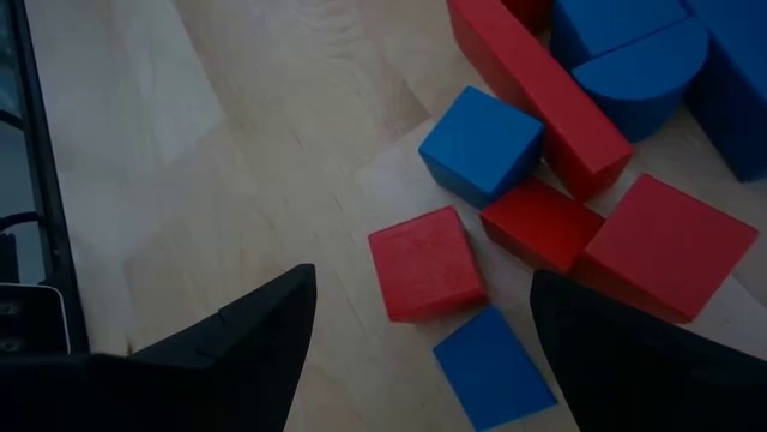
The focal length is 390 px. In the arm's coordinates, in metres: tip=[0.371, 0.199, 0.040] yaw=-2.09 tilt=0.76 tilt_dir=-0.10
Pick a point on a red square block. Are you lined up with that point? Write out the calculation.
Red square block: at (666, 247)
Where the gripper would land if it went straight down: (432, 288)
Offset right in the picture ≈ 0.062 m
Offset up in the picture ≈ 0.008 m
Picture right, in the arm's axes = (cos(yaw), sin(yaw)) = (cos(-2.09), sin(-2.09)) = (-0.496, -0.868)
Picture up, in the arm's axes = (-sin(yaw), cos(yaw)) = (0.868, -0.496)
Move = offset right × picture right + offset up × picture up = 0.062 × (-0.496, -0.868) + 0.008 × (0.868, -0.496) = (-0.024, -0.058) m
Goal = tip + move = (0.371, 0.199) + (-0.024, -0.058) = (0.347, 0.141) m
Length of the move = √((-0.024)² + (-0.058)²) = 0.063 m
Lined up (within 0.02 m)? 0.063 ≥ 0.02, so no
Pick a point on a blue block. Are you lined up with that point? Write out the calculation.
Blue block: at (491, 372)
Where the gripper would land if it went straight down: (432, 288)
Offset right in the picture ≈ 0.014 m
Offset up in the picture ≈ -0.024 m
Picture right, in the arm's axes = (cos(yaw), sin(yaw)) = (cos(-2.09), sin(-2.09)) = (-0.496, -0.868)
Picture up, in the arm's axes = (-sin(yaw), cos(yaw)) = (0.868, -0.496)
Move = offset right × picture right + offset up × picture up = 0.014 × (-0.496, -0.868) + (-0.024) × (0.868, -0.496) = (-0.028, 0.000) m
Goal = tip + move = (0.371, 0.199) + (-0.028, 0.000) = (0.343, 0.199) m
Length of the move = √((-0.028)² + 0.000²) = 0.028 m
Lined up (within 0.02 m)? 0.028 ≥ 0.02, so no
